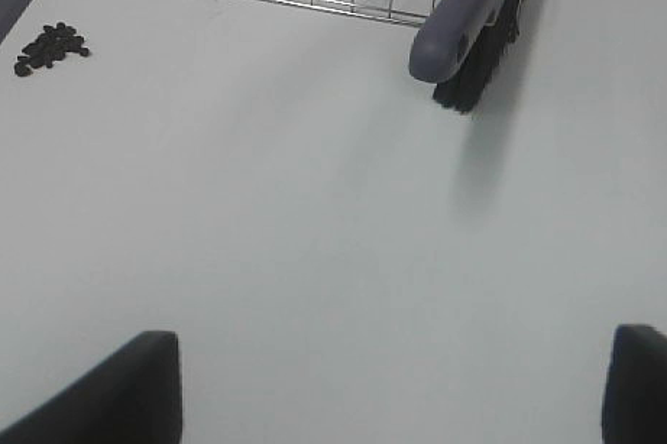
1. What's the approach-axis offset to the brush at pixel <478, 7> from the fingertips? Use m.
0.349 m from the fingertips.
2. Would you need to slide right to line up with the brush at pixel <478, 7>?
yep
